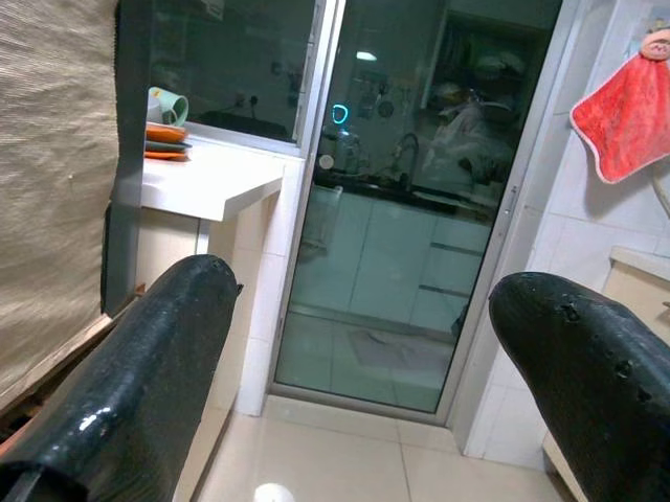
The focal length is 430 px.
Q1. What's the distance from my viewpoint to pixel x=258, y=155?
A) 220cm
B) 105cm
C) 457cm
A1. B

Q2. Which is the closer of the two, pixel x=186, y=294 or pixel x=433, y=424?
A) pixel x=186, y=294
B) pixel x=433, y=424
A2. A

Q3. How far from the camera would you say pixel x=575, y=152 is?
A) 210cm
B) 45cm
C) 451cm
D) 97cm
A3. D

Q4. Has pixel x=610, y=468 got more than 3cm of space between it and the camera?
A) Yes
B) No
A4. A

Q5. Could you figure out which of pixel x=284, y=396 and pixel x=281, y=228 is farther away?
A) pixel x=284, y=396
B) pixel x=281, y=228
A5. A

